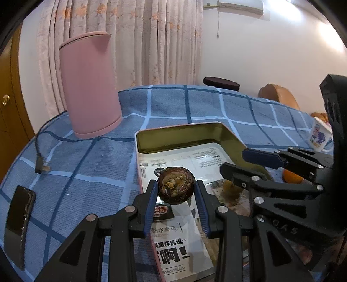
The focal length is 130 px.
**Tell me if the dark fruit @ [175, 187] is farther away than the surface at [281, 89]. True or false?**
false

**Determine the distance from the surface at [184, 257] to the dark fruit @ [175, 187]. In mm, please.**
76 millimeters

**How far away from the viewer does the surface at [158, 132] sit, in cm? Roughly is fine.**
20 centimeters

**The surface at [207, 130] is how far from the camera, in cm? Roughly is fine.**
23 centimeters

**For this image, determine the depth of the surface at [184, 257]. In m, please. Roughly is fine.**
0.10 meters

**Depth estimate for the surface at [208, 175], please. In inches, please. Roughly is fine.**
8 inches

